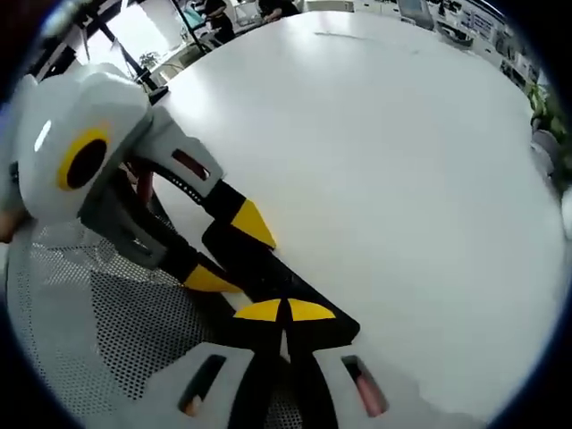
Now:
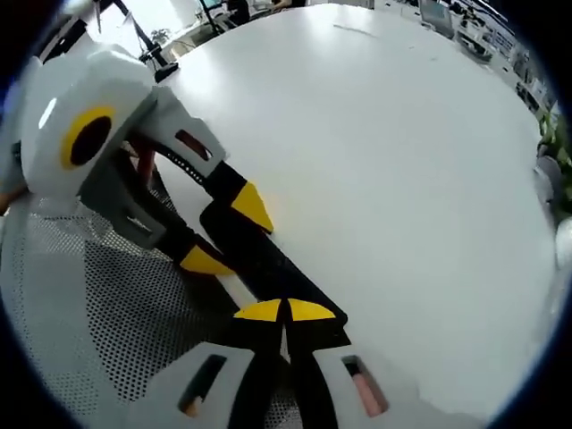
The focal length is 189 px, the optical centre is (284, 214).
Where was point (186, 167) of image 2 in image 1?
[184, 187]
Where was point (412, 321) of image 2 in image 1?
[425, 322]
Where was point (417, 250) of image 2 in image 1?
[424, 250]
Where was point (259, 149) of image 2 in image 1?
[255, 165]
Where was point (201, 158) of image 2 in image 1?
[199, 178]
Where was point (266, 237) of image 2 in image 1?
[271, 253]
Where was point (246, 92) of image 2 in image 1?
[237, 109]
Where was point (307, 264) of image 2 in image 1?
[313, 276]
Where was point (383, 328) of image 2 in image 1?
[397, 332]
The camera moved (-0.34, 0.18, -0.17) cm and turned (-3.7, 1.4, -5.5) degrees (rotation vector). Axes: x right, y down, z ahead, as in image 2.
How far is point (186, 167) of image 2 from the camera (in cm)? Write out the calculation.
In image 1: (184, 187)
Lens distortion: too large to triangulate
Depth ≈ 10.8 cm
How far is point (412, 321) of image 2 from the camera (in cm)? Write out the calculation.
In image 1: (425, 322)
Lens distortion: too large to triangulate
Depth ≈ 11.1 cm
